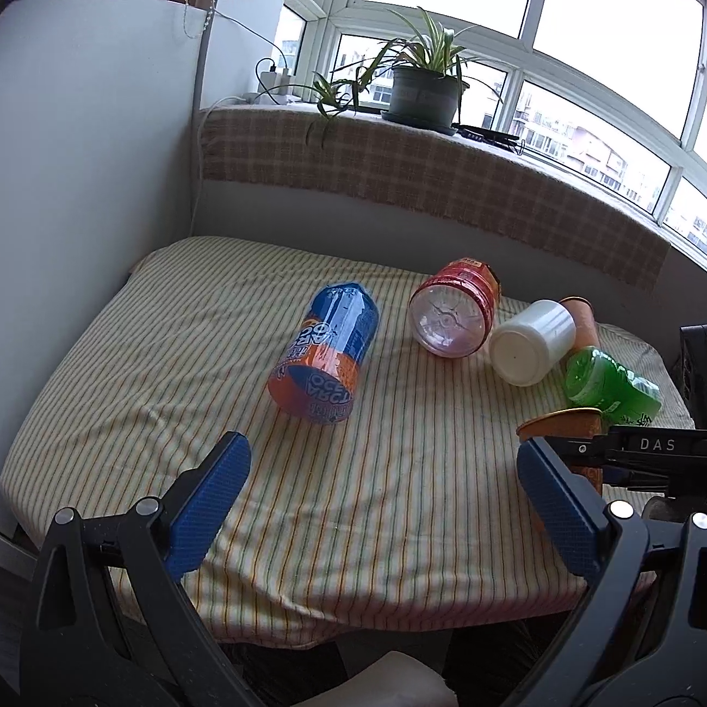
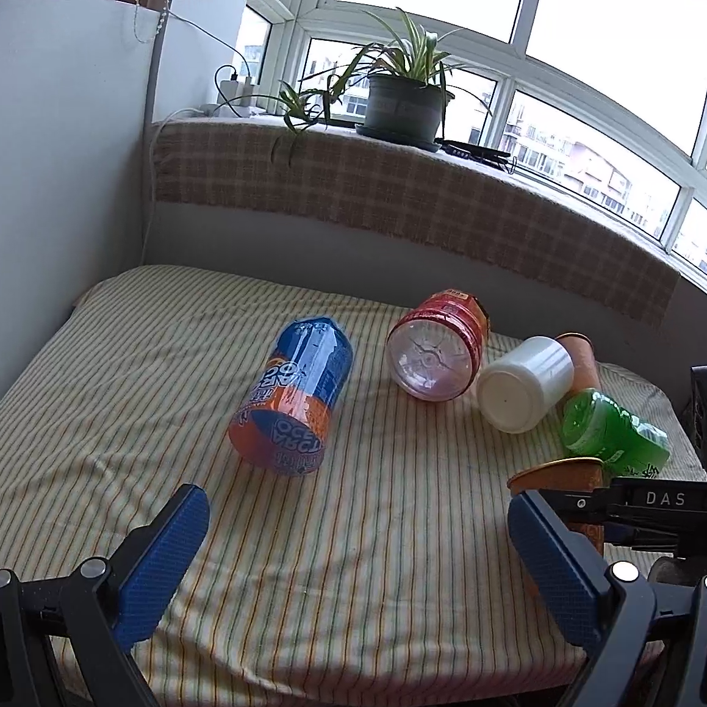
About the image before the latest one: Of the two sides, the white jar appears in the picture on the right.
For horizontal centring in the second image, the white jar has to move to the left.
